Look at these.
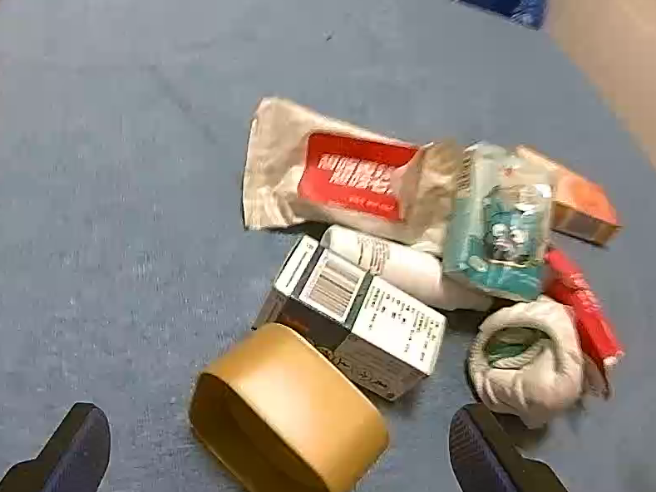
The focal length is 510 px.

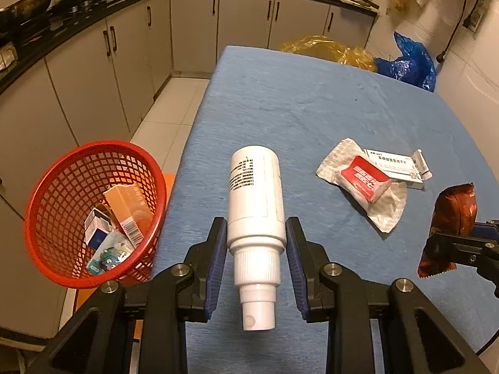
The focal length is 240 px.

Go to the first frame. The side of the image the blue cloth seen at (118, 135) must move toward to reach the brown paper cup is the right.
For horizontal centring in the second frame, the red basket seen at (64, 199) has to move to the right.
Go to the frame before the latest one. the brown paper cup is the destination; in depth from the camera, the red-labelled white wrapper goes closer
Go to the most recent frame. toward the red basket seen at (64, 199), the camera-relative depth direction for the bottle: farther
